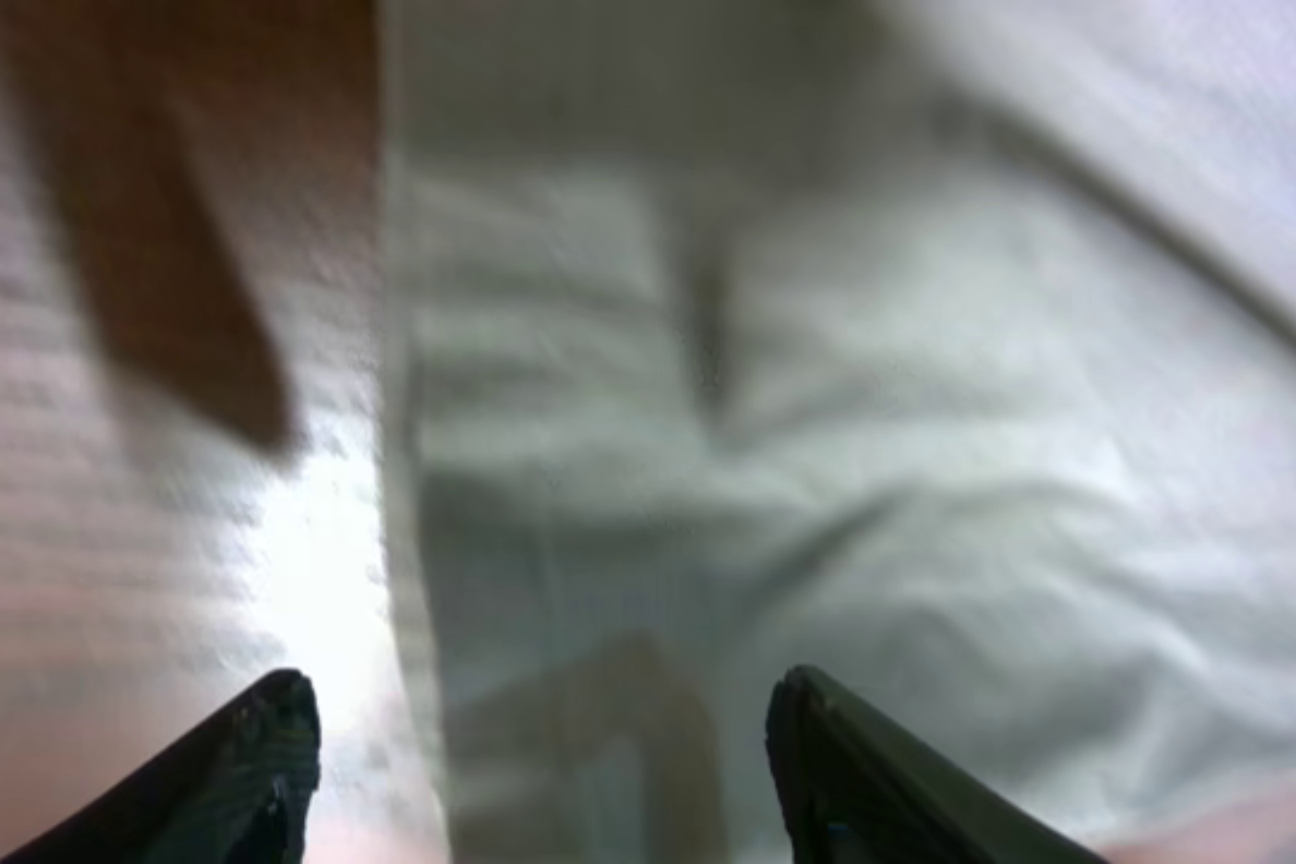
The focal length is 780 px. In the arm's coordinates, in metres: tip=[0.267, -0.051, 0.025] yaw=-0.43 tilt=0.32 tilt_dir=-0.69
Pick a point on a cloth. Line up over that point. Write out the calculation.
Cloth: pixel (853, 260)
Spot straight below the gripper: (470, 527)
Gap right in the image ≈ 0.062 m
Gap up in the image ≈ 0.040 m
Image right, in the arm's axes = (cos(yaw), sin(yaw)) = (cos(-0.43), sin(-0.43)) = (0.909, -0.417)
Image up, in the arm's axes = (-sin(yaw), cos(yaw)) = (0.417, 0.909)
Move = gap right × image right + gap up × image up = 0.062 × (0.909, -0.417) + 0.040 × (0.417, 0.909) = (0.073, 0.011) m
New position = tip + move = (0.267, -0.051) + (0.073, 0.011) = (0.340, -0.040) m
Length of the move = √(0.073² + 0.011²) = 0.074 m
Already lined up (within 0.02 m)? 0.074 ≥ 0.02, so no
